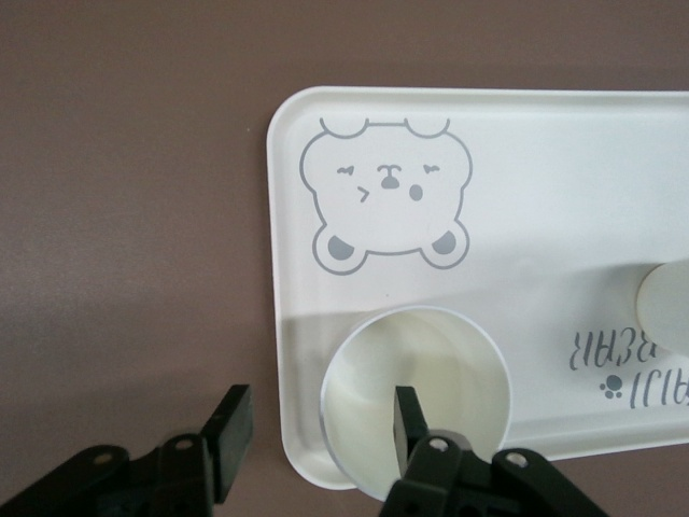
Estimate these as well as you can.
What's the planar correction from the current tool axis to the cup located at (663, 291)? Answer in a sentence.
Move the gripper 7.9 in right and 1.5 in up.

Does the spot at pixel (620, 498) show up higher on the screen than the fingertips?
No.

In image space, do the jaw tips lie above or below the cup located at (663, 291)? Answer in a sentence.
The jaw tips appear below the cup located at (663, 291) in the image.

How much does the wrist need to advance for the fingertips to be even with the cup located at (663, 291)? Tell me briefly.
Roughly 3.5 in ahead of the tips.

